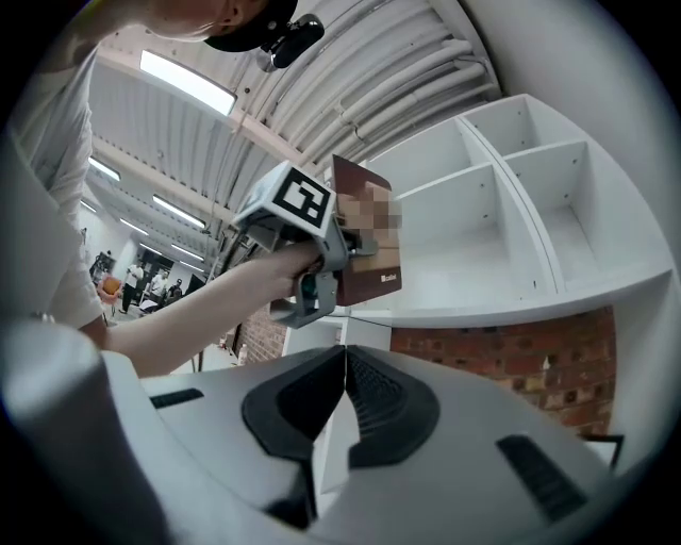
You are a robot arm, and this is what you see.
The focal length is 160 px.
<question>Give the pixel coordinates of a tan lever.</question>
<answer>I can't tell, because I don't see any tan lever.</answer>
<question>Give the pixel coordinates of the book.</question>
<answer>(371, 282)</answer>
